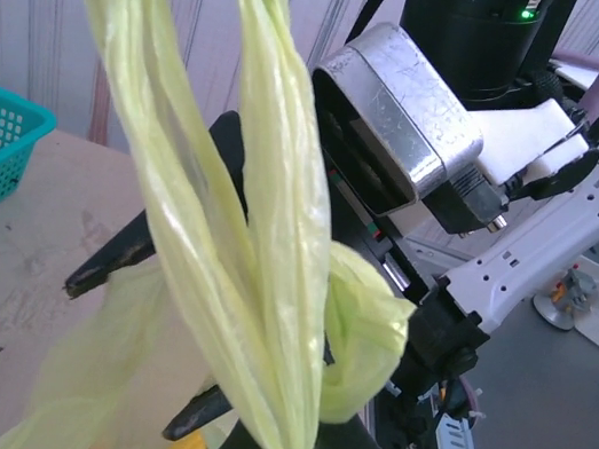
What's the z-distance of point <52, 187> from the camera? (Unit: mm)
582 mm
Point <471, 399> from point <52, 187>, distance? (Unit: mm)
607 mm
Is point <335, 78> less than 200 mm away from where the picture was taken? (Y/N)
Y
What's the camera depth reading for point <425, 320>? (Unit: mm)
463 mm
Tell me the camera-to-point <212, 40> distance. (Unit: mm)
639 mm
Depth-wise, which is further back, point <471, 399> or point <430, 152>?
Point <471, 399>
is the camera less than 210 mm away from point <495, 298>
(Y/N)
N
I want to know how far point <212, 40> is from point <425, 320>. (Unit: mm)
481 mm
